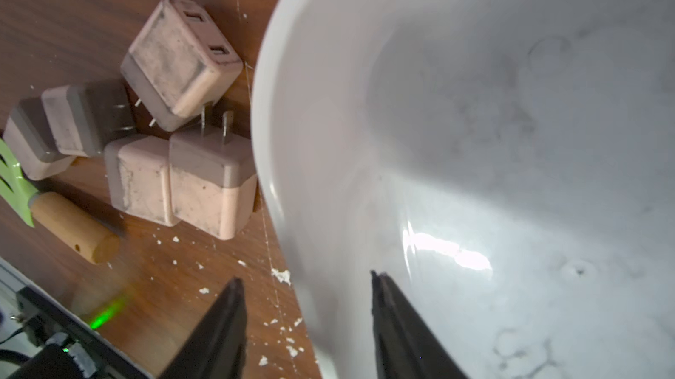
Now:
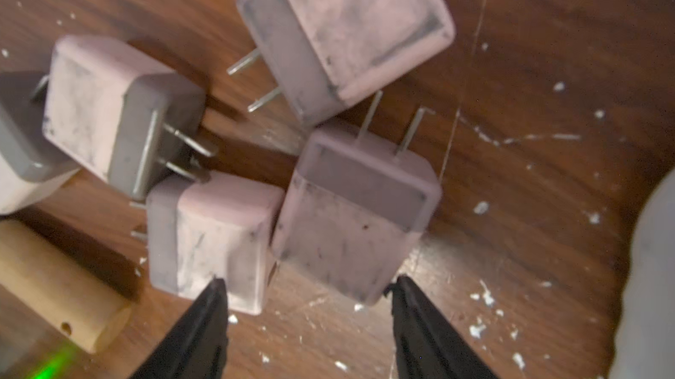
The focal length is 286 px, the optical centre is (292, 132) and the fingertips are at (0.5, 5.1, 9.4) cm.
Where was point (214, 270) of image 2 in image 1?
[141, 196]
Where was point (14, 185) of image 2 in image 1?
[37, 164]
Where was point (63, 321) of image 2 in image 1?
[75, 244]
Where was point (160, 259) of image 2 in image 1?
[114, 189]
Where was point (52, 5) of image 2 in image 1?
[46, 52]
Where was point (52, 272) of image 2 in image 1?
[70, 217]
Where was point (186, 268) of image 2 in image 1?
[127, 194]
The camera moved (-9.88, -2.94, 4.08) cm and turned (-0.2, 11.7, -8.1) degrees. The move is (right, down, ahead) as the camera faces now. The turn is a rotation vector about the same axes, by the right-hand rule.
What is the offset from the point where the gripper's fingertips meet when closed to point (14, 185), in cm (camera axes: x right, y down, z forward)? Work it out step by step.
Match in image 1: (37, 164)
Lens distortion: small
Corrected for the turn = (37, 164) rotated by (0.2, -11.7, 8.1) degrees = (-96, 121)
Shift in x = -96 - 14 = -110 px
Pixels from centre = -96 - 292 = -388 px
Depth = (focal length * move right - pixels from centre * move ahead) / shift = (286 * (-9.88) - (-388) * 4.08) / (-110) = (-2825.68 - (-1583.04)) / (-110) = -1242.64 / (-110) = 11.3 cm
Right of the camera ≈ -11.1 cm
Down from the camera ≈ 2.0 cm
Offset = (right, down, depth) - fingertips = (-11.1, 2.0, 11.3) - (0.5, 5.1, 9.4) = (-11.6, -3.1, 1.9) cm
If I closed now, would that point be between the fingertips? no
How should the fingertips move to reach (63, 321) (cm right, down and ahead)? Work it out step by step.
Match in image 1: (75, 244)
Lens distortion: small
Corrected for the turn = (75, 244) rotated by (0.2, -11.7, 8.1) degrees = (-53, 224)
Shift in x = -53 - 63 = -116 px
Pixels from centre = -53 - 292 = -345 px
Depth = (focal length * move right - pixels from centre * move ahead) / shift = (286 * (-9.88) - (-345) * 4.08) / (-116) = (-2825.68 - (-1407.6)) / (-116) = -1418.08 / (-116) = 12.2 cm
Right of the camera ≈ -9.8 cm
Down from the camera ≈ 7.5 cm
Offset = (right, down, depth) - fingertips = (-9.8, 7.5, 12.2) - (0.5, 5.1, 9.4) = (-10.3, 2.4, 2.8) cm
If I closed now, would that point be between the fingertips? no
